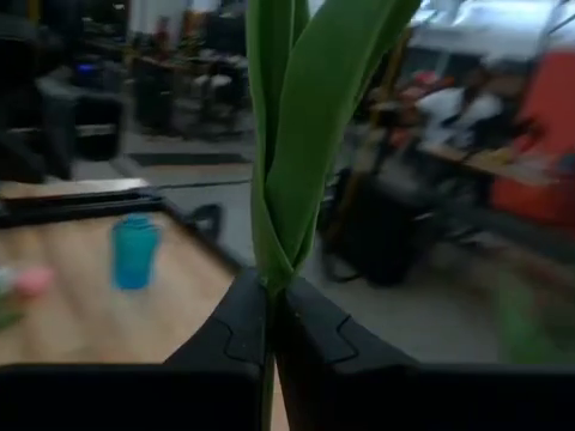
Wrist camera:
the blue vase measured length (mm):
104
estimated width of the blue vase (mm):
54
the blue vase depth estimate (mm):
524
